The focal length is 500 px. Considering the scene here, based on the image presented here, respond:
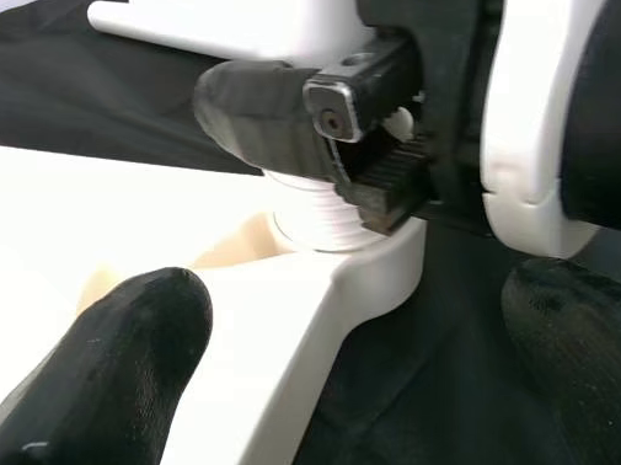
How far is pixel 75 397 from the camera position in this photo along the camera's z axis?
0.06 meters

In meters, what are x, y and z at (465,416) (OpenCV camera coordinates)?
(0.058, 0.069, 0.185)

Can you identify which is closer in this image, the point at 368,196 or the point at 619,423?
the point at 619,423

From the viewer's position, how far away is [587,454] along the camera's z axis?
0.07 m

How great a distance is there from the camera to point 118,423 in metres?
0.06

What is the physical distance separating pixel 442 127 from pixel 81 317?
7.3cm

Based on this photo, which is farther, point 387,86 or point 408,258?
point 408,258

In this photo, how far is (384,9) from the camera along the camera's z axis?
0.10m

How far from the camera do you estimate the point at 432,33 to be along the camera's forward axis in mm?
95

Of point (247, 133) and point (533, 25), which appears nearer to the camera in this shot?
point (533, 25)

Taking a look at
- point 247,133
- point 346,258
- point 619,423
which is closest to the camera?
point 619,423

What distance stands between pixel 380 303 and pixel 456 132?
4.71 inches

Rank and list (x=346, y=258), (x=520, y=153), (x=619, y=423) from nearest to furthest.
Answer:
(x=619, y=423)
(x=520, y=153)
(x=346, y=258)

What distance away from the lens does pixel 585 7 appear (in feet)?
0.26

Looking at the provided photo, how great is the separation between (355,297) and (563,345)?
123 mm

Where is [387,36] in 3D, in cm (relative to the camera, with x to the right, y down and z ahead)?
(1.6, -4.1, 10.7)

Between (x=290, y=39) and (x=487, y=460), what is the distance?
0.501 feet

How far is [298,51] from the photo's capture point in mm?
140

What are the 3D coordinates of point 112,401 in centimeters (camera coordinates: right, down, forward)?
(-2.5, 2.2, 6.4)

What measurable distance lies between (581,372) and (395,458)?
0.12 meters

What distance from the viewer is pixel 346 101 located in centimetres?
9.7

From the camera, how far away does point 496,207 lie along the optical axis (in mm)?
99

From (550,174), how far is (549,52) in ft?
0.07
